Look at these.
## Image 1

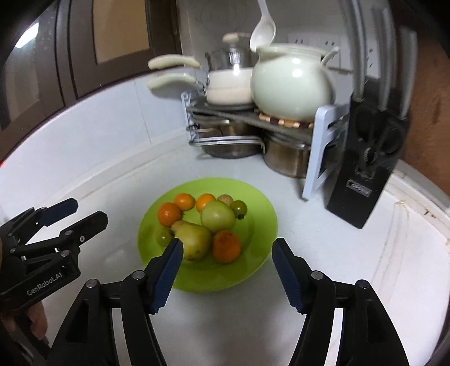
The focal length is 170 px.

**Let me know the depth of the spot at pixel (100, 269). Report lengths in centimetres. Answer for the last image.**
21.5 centimetres from the camera.

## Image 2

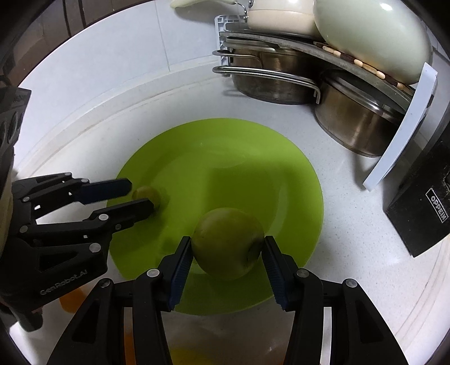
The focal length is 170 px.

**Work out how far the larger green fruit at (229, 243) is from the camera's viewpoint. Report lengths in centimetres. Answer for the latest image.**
Depth: 9.0 centimetres.

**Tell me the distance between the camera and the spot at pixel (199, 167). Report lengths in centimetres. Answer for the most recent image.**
19.1 centimetres from the camera.

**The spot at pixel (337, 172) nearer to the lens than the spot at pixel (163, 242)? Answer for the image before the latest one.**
No.

